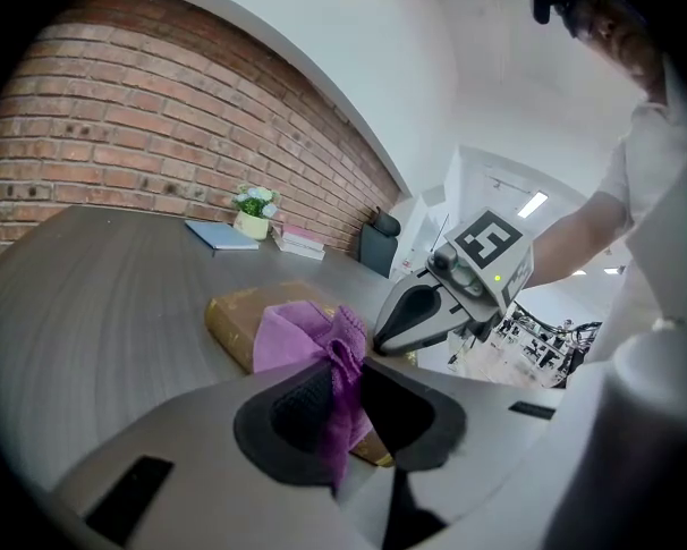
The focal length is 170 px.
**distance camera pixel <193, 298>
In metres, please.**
0.187

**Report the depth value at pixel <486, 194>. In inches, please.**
116.2

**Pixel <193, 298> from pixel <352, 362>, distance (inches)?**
9.0

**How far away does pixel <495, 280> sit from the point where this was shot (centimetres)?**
11.8

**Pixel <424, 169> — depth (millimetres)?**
1295

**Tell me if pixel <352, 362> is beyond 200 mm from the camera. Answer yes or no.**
No.

